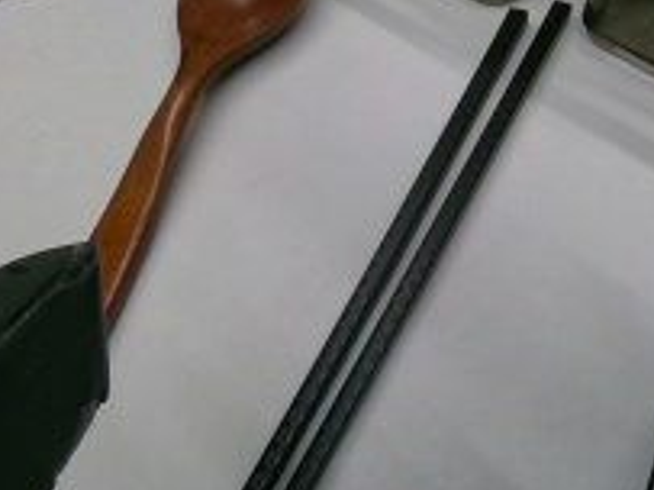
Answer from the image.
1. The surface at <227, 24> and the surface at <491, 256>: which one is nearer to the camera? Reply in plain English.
Weighing the surface at <227, 24> against the surface at <491, 256> for camera distance, the nearer is the surface at <491, 256>.
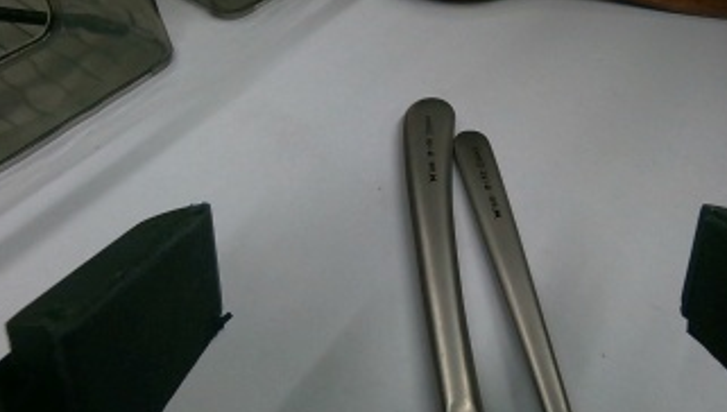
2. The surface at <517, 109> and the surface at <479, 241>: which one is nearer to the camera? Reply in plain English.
Weighing the surface at <517, 109> against the surface at <479, 241> for camera distance, the nearer is the surface at <479, 241>.
